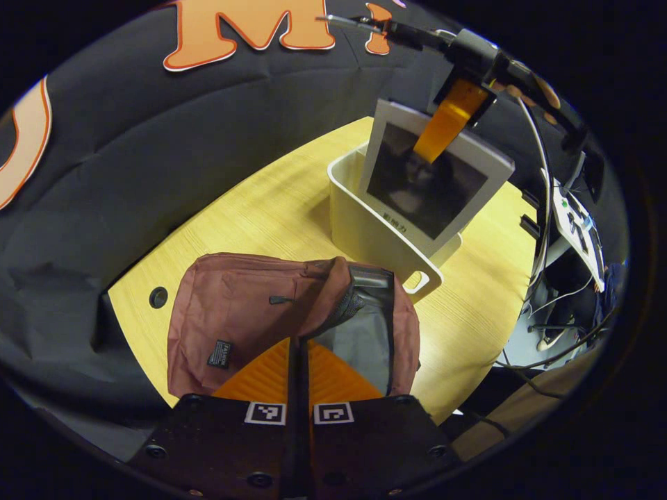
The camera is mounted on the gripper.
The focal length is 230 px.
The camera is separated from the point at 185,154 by 29.2 centimeters.
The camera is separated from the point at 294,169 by 55.8 centimeters.
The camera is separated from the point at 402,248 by 29.7 centimeters.
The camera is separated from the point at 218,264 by 29.1 centimeters.
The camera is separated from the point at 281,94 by 34.7 centimeters.
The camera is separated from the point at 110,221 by 23.6 centimeters.
